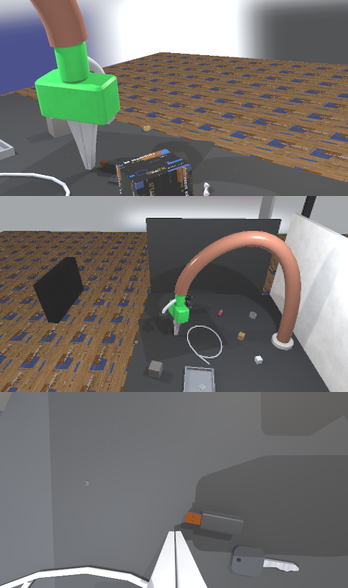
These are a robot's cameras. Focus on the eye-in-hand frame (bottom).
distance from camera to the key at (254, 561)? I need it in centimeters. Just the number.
11.2
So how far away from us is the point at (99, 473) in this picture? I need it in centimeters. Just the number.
12.2
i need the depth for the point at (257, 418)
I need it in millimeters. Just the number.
105
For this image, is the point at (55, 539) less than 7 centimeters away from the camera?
No.
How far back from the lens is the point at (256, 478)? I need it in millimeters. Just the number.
109
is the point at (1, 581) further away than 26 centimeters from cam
No.
